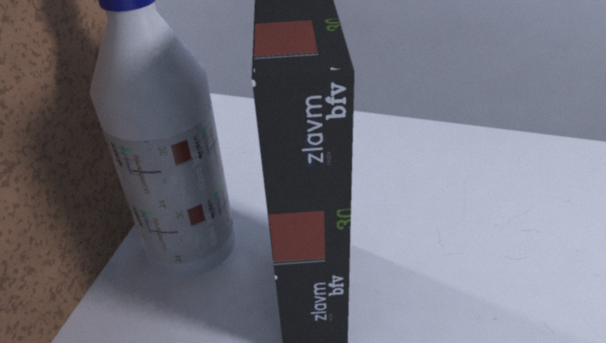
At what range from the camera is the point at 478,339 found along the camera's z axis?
0.32 metres

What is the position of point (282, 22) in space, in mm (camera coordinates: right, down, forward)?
(-9, -68, 233)

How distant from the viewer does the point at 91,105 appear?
337 millimetres

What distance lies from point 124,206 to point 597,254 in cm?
35.0

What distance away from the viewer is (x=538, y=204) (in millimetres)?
408

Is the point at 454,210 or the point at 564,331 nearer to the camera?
the point at 564,331

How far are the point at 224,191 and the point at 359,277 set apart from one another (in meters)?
0.11

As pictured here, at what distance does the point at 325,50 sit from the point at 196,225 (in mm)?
174

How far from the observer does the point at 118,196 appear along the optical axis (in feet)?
1.25

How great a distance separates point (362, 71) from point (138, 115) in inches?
19.83

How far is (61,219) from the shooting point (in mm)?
322

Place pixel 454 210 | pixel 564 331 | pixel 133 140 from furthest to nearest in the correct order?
1. pixel 454 210
2. pixel 564 331
3. pixel 133 140

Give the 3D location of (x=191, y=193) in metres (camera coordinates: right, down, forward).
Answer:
(-0.070, 0.014, 0.321)

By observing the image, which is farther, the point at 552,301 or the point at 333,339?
the point at 552,301

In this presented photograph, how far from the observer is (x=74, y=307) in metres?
0.35

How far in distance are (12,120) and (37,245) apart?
7.8cm

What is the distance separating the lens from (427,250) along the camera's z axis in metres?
0.37

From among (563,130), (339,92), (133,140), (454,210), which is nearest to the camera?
(339,92)

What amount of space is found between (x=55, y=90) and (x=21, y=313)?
0.13m

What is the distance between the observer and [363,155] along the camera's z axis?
467 mm

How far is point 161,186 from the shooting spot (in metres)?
0.31

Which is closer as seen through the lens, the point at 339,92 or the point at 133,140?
the point at 339,92

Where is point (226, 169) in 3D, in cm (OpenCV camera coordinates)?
(-6.9, -0.2, 45.9)
